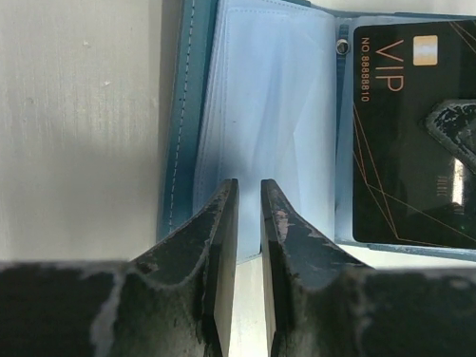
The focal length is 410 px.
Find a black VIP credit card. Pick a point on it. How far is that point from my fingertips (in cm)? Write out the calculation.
Where the fingertips would meet: at (247, 188), depth ≈ 14.9 cm
Black VIP credit card: at (423, 204), depth ≈ 15.3 cm
Forward = object depth - fingertip depth = 15.3 - 14.9 = 0.4 cm
Right of the fingertips ≈ 6.6 cm
Down from the fingertips ≈ 0.7 cm
Distance = √(forward² + right² + down²) = √(0.4² + 6.6² + 0.7²) = 6.6 cm
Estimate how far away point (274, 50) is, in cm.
14.9
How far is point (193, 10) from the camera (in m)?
0.128
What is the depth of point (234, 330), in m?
0.168
